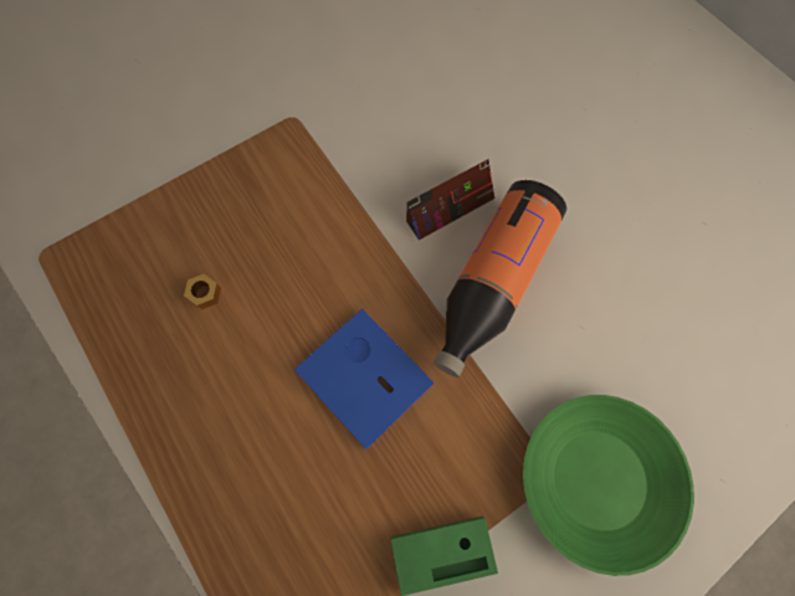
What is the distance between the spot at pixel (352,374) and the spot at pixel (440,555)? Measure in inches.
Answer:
8 inches
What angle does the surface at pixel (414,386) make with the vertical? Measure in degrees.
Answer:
90°
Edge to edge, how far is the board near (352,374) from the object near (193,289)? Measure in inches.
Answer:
5 inches
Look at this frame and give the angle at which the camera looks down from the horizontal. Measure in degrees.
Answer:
72°
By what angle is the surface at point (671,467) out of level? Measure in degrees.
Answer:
35°
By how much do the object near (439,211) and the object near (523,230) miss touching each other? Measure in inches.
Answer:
1 inch
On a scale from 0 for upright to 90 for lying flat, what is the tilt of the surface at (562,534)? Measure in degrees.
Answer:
55°
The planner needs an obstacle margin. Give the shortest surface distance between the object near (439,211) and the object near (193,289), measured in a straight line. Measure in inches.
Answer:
9 inches
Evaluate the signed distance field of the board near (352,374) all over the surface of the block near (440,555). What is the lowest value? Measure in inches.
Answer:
3 inches
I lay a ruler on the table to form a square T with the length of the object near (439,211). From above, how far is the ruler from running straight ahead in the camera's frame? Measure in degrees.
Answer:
31°
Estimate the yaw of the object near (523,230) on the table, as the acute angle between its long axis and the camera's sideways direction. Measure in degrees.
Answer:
60°
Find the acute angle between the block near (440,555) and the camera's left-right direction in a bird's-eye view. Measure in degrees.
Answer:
12°
